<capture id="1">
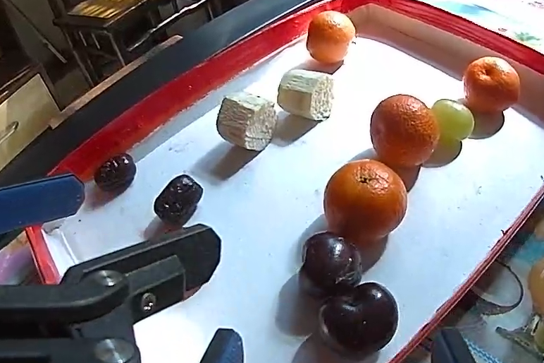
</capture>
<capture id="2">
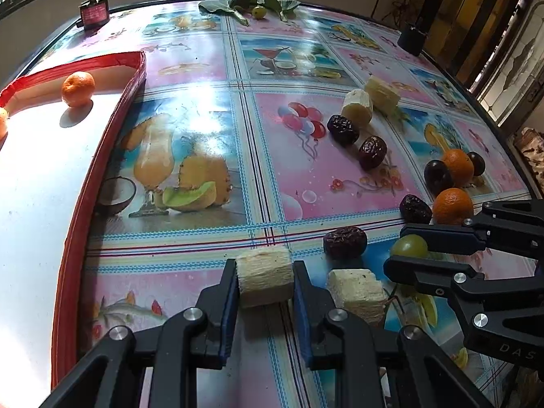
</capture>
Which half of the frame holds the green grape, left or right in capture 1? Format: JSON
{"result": "right"}
